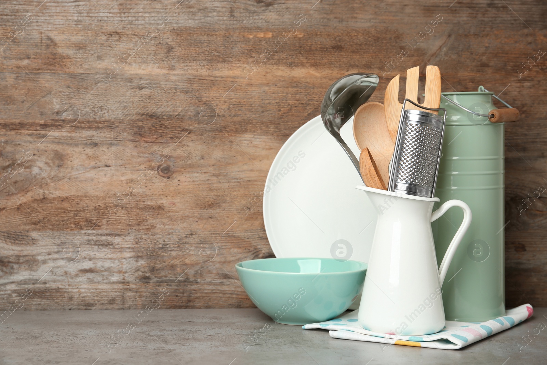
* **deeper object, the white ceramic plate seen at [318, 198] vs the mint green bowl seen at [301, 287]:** the white ceramic plate
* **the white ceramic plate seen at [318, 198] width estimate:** 8.6 inches
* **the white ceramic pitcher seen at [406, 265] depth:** 32.8 inches
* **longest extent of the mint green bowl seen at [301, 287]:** 6.7 inches
